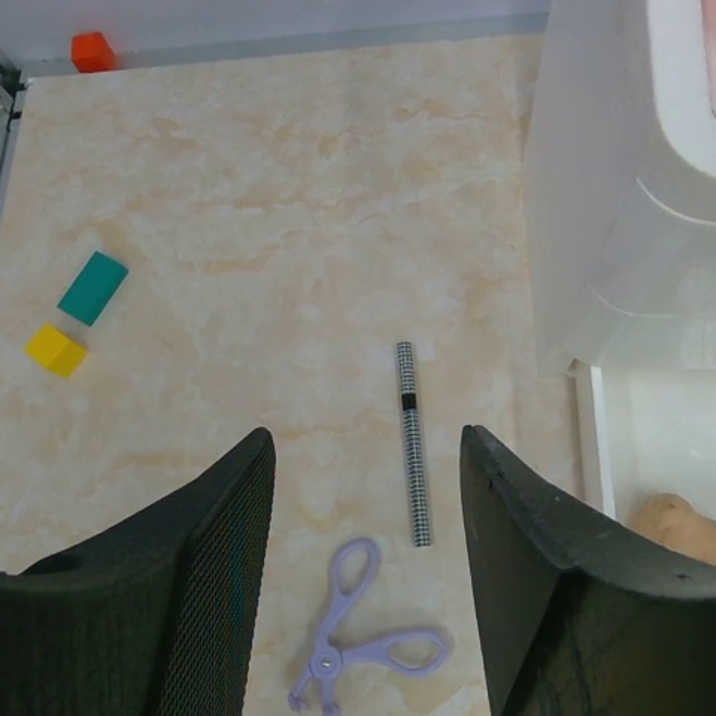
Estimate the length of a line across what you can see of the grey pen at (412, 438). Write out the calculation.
True size ≈ 13.1 cm
Endpoints: (404, 341), (422, 546)
Apparent size = √((422 − 404)² + (546 − 341)²) = 206 px
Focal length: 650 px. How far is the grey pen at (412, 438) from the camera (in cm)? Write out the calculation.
Distance = focal length × true size ÷ apparent size = 650 × 13.1 ÷ 206 = 41.3 cm
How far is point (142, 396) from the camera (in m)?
0.444
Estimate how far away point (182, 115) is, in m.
0.512
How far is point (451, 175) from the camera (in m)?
0.465
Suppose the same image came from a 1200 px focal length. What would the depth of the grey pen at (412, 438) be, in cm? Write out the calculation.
Distance = focal length × true size ÷ apparent size = 1200 × 13.1 ÷ 206 = 76.3 cm
